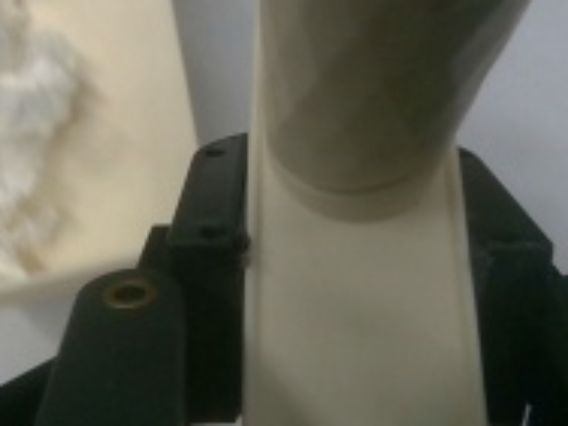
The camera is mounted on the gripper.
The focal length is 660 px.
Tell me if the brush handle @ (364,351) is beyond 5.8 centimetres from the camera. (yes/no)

yes

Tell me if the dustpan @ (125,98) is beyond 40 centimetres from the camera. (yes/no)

no

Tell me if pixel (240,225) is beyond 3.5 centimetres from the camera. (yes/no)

yes

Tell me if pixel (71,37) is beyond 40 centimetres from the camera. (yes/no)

no

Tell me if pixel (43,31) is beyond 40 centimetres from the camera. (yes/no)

no

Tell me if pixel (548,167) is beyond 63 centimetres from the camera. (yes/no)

no

